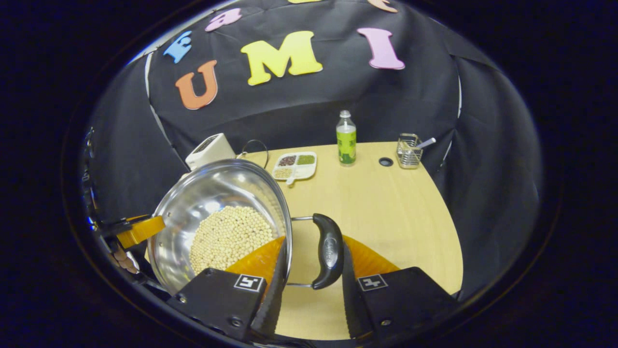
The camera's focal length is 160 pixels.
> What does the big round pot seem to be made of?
It seems to be made of shiny metal, probably stainless steel.
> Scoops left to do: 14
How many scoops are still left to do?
14 scoops
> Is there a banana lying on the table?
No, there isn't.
> So how far away from us is the bottle near x=345, y=145 in this picture (m)? Tell me briefly.
0.474 m.
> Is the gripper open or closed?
The gripper looks closed around the black handle of the pot.
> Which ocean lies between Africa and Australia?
The Indian Ocean lies between Africa and Australia.
